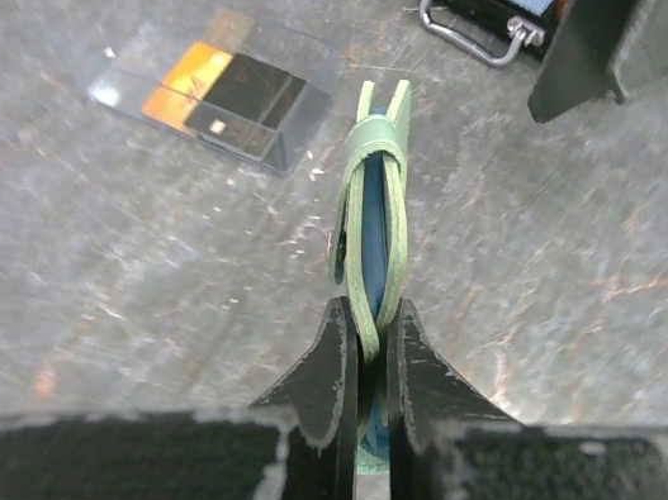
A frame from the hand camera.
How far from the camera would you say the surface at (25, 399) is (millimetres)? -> 384
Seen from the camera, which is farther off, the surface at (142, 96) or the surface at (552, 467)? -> surface at (142, 96)
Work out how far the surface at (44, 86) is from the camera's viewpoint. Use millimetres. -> 492
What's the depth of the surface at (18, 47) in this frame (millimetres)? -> 511
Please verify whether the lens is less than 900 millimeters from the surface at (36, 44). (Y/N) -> Y
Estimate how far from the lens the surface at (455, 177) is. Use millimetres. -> 448
